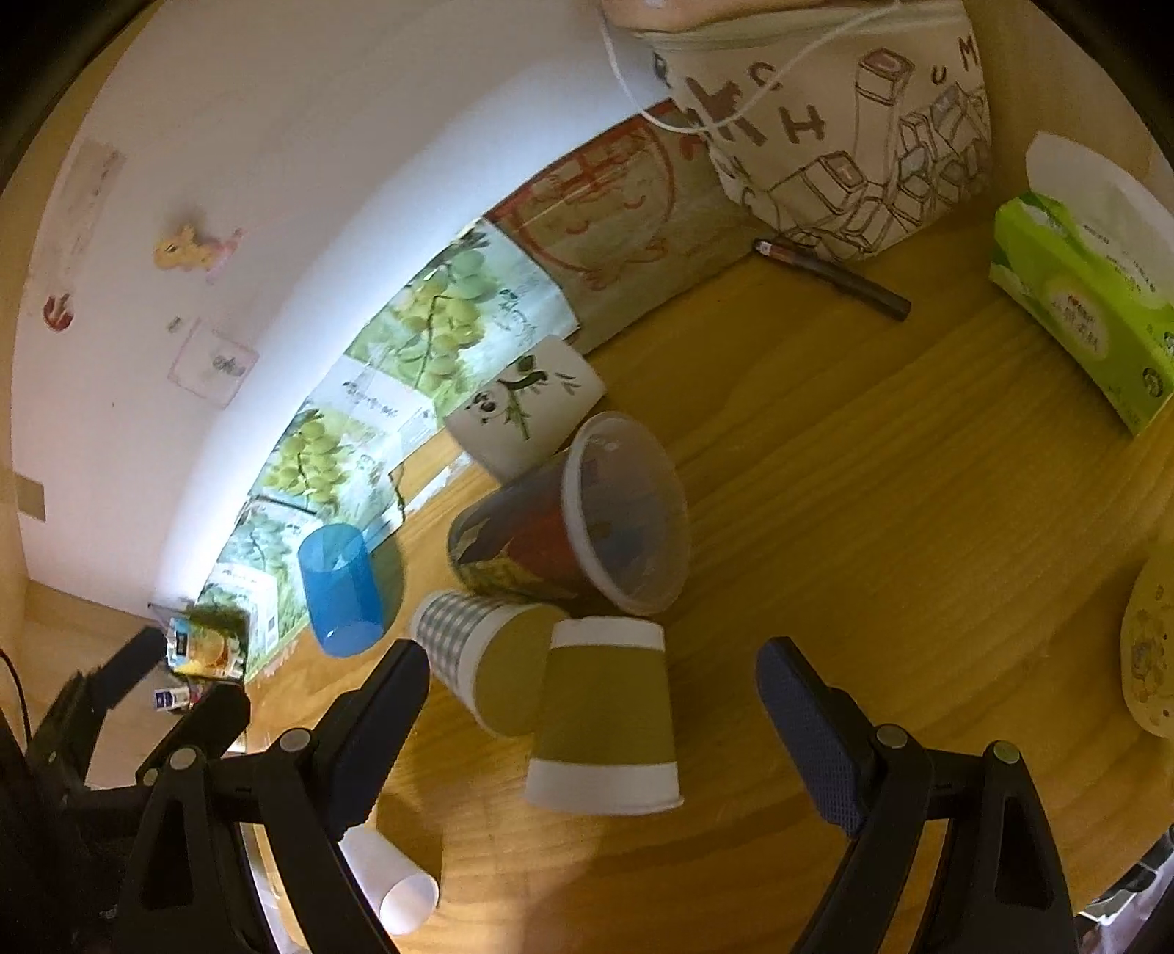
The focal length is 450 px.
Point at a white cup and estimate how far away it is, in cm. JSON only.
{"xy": [519, 415], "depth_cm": 24.6}
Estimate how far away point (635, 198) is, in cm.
28.2
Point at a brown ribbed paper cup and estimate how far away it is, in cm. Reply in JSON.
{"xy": [605, 753], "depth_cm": 15.9}
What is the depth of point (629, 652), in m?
0.184
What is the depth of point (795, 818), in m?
0.160
